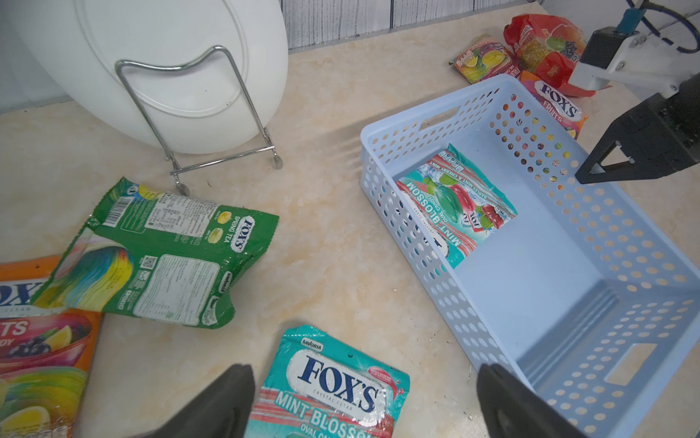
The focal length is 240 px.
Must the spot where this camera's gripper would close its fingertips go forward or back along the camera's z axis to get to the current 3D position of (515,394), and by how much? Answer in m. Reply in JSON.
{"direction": "back", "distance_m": 0.023}

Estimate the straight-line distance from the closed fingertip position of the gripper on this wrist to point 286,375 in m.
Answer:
0.167

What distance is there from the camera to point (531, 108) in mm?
324

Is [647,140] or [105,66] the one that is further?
[647,140]

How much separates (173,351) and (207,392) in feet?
0.706

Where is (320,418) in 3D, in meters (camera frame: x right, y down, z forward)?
(-0.034, 0.156, 0.219)

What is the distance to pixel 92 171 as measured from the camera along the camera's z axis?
28.4cm

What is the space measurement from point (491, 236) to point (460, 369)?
162 mm

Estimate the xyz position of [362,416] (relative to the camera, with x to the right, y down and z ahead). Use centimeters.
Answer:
(0.4, 15.8, 22.5)

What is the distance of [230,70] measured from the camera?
0.746 ft

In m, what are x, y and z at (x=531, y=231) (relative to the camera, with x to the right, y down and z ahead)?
(0.241, 0.000, 0.341)

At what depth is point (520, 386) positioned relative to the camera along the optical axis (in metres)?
0.079

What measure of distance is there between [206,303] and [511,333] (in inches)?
12.94

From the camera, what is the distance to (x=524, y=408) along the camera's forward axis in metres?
0.068

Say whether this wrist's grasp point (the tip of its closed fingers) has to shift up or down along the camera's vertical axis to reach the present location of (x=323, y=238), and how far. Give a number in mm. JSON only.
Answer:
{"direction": "up", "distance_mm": 43}

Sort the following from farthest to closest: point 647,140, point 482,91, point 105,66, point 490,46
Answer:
1. point 490,46
2. point 482,91
3. point 647,140
4. point 105,66

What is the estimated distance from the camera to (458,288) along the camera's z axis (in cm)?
22.2

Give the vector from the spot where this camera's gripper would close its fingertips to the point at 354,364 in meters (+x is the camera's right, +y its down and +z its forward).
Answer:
(-0.004, 0.074, 0.150)

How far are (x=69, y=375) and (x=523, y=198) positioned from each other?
1.748ft

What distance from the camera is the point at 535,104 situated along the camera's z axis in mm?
319

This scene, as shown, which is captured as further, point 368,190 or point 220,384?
point 368,190

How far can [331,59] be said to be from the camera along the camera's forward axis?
0.408 metres

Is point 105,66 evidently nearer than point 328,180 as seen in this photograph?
Yes

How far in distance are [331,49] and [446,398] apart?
0.499 meters

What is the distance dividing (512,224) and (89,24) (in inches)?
18.10

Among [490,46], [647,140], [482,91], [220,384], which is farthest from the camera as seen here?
[490,46]

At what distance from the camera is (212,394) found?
0.073 metres
